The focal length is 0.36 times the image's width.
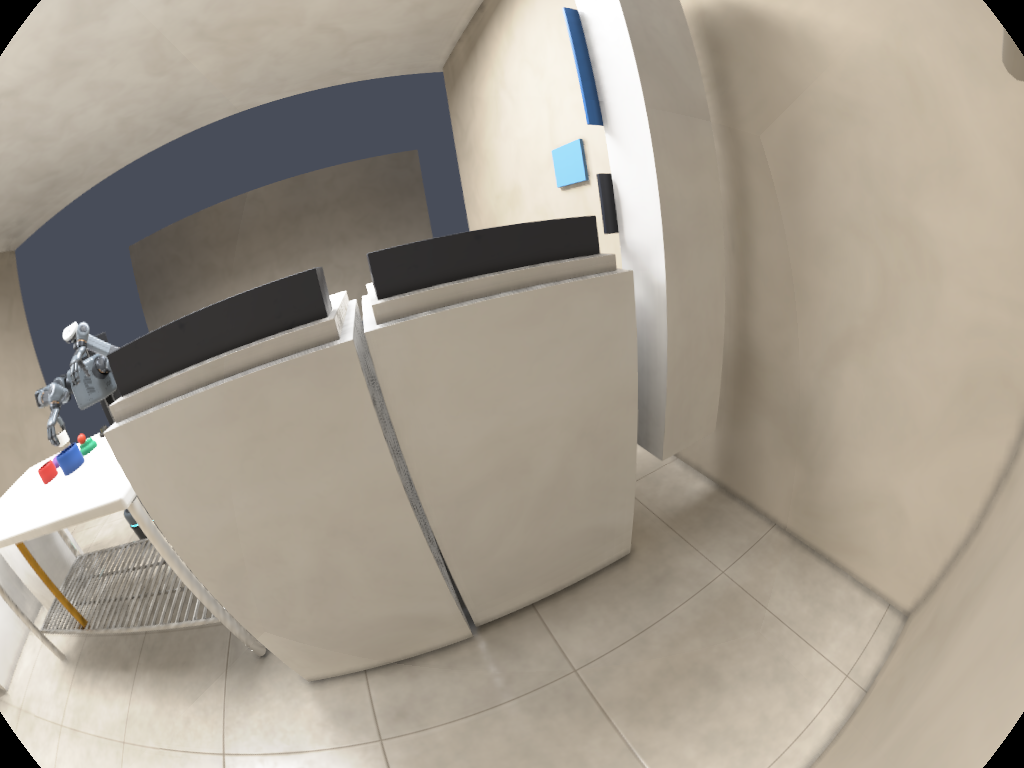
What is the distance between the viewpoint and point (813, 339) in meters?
0.835

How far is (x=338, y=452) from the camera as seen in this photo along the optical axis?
62.5 cm

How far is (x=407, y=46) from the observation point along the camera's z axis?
2.112 meters

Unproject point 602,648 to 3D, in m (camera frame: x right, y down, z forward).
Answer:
(0.267, 0.781, 0.864)

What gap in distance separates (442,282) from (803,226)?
1.005 m

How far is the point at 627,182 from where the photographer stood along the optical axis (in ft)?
2.814

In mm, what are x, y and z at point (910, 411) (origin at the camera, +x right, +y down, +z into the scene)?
(1066, 74, 557)

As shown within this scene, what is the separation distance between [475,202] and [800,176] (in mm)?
2838

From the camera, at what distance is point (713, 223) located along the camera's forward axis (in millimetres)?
879

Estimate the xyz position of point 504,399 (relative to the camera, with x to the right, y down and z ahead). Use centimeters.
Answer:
(-1.6, 3.2, 76.6)

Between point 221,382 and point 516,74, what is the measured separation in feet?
7.712

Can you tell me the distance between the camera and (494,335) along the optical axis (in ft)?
2.331

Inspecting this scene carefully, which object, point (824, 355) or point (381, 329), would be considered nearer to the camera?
point (381, 329)

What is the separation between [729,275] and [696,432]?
55.5cm

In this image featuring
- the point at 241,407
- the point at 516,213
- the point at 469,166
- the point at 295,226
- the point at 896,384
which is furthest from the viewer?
the point at 295,226

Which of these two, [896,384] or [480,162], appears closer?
[896,384]

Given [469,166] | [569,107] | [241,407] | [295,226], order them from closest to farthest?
[241,407]
[569,107]
[469,166]
[295,226]

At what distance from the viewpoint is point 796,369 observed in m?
0.920

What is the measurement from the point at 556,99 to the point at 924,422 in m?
2.078

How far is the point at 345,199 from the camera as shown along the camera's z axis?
5.544 meters

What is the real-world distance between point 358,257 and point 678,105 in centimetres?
640.3

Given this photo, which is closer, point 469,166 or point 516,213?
point 516,213

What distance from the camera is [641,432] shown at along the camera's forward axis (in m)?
1.169
